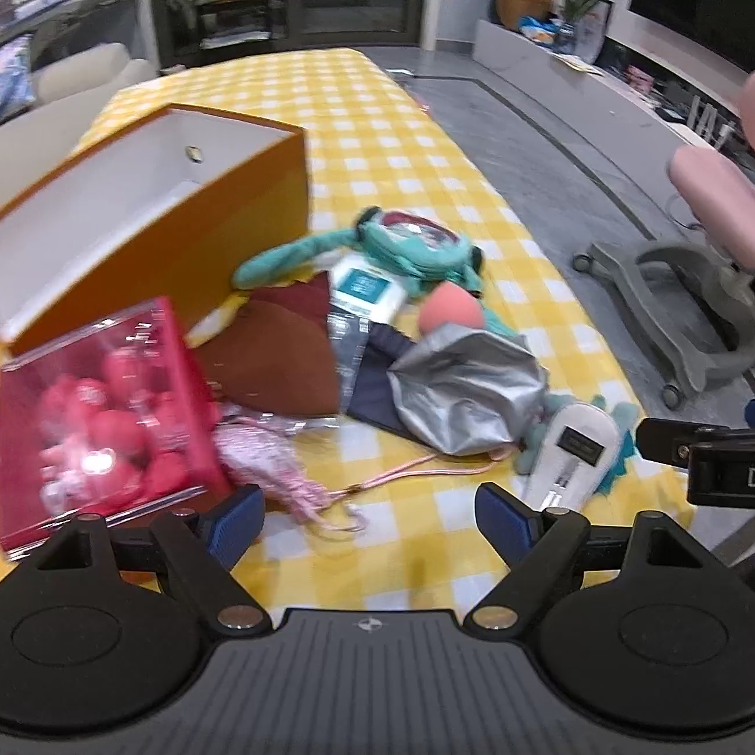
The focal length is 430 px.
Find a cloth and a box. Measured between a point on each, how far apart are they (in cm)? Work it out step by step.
Cloth: pixel (468, 389), depth ≈ 28.9 cm
Box: pixel (165, 174), depth ≈ 43.7 cm
Offset across the image ≈ 40.8 cm
Depth offset = 43.7 - 28.9 = 14.8 cm
Straight-line distance = √(offset across the image² + depth offset²) = √(40.8² + 14.8²) = 43.4 cm
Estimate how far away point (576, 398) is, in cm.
32.5
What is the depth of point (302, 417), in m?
0.29
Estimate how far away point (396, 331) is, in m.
0.33
